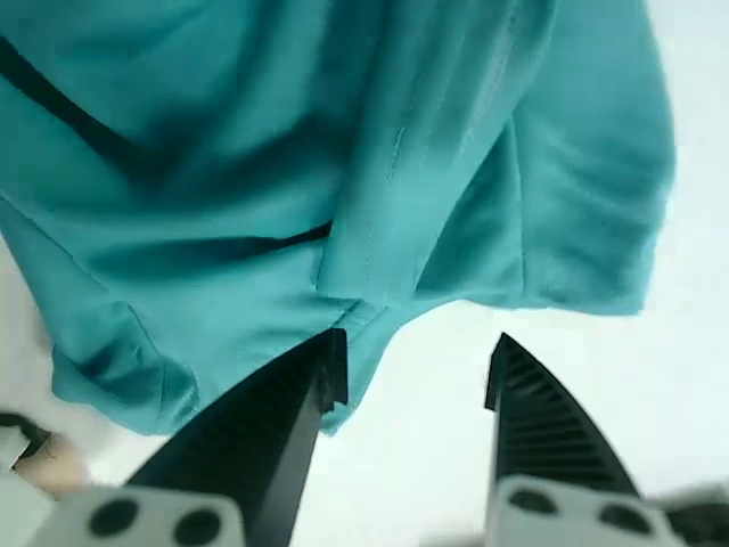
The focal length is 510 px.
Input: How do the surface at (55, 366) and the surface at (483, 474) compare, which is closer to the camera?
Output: The surface at (55, 366).
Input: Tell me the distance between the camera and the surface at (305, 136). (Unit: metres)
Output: Around 0.167 metres.
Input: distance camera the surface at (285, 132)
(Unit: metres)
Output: Around 0.166 metres.
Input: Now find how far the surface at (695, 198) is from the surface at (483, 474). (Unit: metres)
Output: Around 0.142 metres.
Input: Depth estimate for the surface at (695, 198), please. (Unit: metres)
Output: Around 0.189 metres.
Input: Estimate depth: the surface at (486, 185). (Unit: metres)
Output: Around 0.173 metres.
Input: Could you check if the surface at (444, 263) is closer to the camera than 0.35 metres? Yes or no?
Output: Yes.
